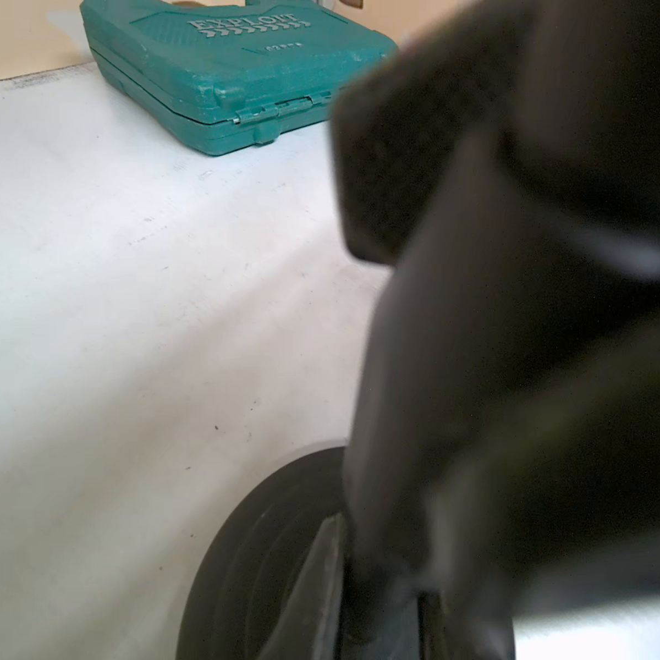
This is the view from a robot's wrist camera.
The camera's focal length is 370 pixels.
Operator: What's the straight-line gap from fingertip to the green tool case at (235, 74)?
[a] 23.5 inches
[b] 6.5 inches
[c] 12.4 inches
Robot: [c] 12.4 inches
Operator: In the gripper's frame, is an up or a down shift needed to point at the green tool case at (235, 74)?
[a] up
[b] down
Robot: [a] up
